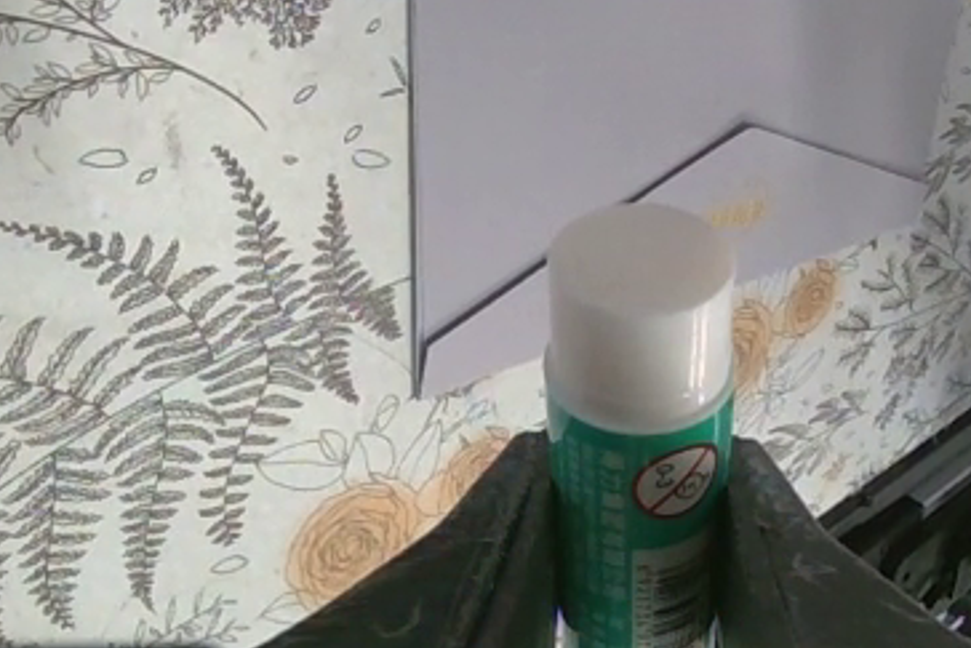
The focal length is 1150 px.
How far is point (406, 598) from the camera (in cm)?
8.9
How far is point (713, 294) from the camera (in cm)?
10.7
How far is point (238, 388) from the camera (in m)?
0.262
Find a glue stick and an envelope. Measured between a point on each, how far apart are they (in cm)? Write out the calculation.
Glue stick: pixel (644, 260), depth: about 11.0 cm
Envelope: pixel (708, 81), depth: about 32.9 cm
Gap in the image plane: about 6.3 cm
Depth gap = 32.9 - 11.0 = 21.9 cm
Distance = sqrt(gap in the image plane^2 + depth gap^2) = sqrt(6.3^2 + 21.9^2) = 22.8 cm
